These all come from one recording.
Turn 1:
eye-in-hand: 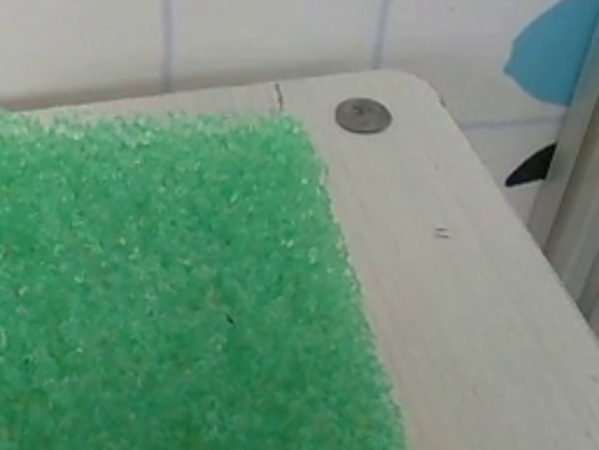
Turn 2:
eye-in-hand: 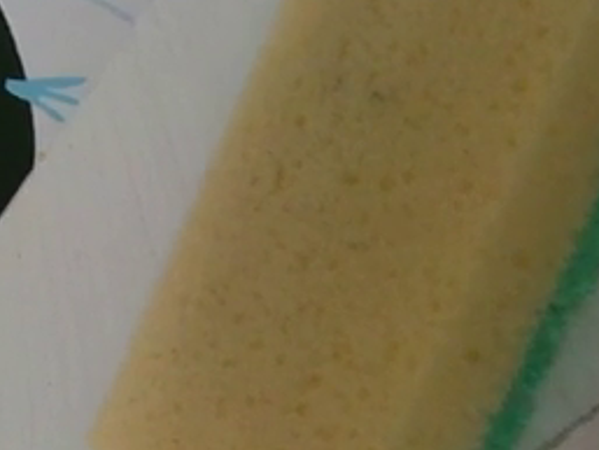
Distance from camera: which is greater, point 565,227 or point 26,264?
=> Point 26,264
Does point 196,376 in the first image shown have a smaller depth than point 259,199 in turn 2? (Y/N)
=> Y
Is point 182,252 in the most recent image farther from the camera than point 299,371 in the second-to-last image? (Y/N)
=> Y
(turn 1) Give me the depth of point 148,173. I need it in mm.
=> 121 millimetres
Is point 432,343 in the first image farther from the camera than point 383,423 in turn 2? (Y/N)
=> Y
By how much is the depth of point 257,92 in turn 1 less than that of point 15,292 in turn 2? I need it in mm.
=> 43 millimetres
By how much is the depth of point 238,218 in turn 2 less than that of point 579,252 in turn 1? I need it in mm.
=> 210 millimetres
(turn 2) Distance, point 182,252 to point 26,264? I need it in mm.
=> 124 millimetres
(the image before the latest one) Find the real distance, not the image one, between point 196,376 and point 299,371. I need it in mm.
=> 12 millimetres
